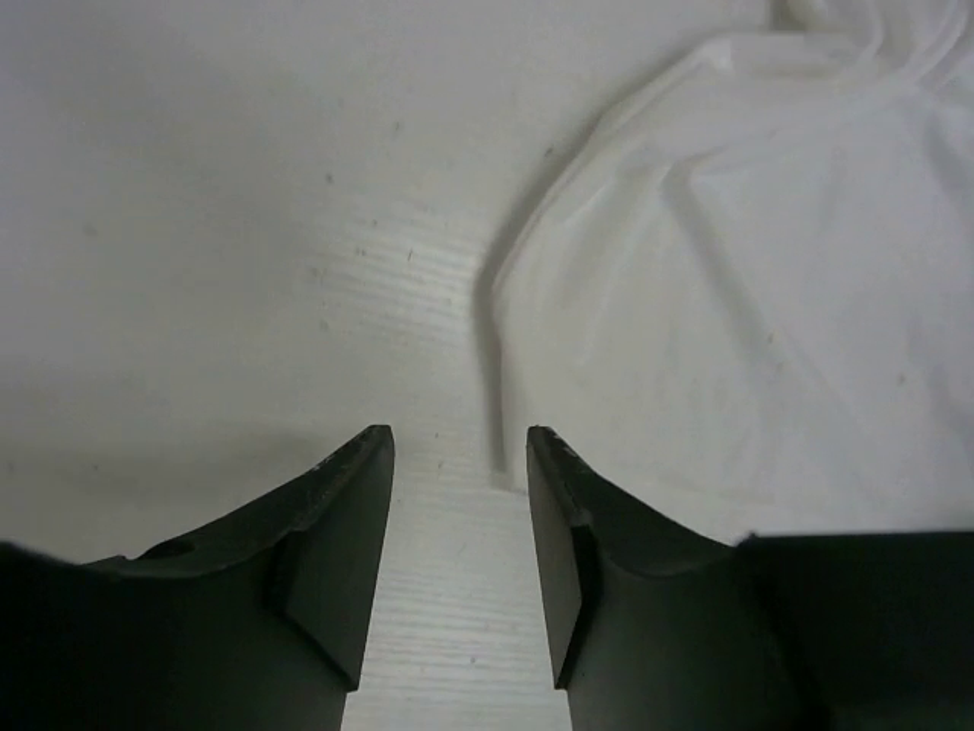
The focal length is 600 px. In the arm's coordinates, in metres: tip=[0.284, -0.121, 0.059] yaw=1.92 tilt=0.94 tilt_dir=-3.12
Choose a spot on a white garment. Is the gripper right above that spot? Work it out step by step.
White garment: at (735, 293)
Spot straight below the gripper: (399, 423)
Offset right in the image ≈ 0.144 m
Offset up in the image ≈ 0.049 m
Image right, in the arm's axes = (cos(yaw), sin(yaw)) = (cos(1.92), sin(1.92)) = (-0.342, 0.940)
Image up, in the arm's axes = (-sin(yaw), cos(yaw)) = (-0.940, -0.342)
Move = offset right × image right + offset up × image up = 0.144 × (-0.342, 0.940) + 0.049 × (-0.940, -0.342) = (-0.095, 0.119) m
Target = tip + move = (0.284, -0.121) + (-0.095, 0.119) = (0.189, -0.002) m
Distance to move = √((-0.095)² + 0.119²) = 0.152 m
Lined up (within 0.02 m)? 0.152 ≥ 0.02, so no
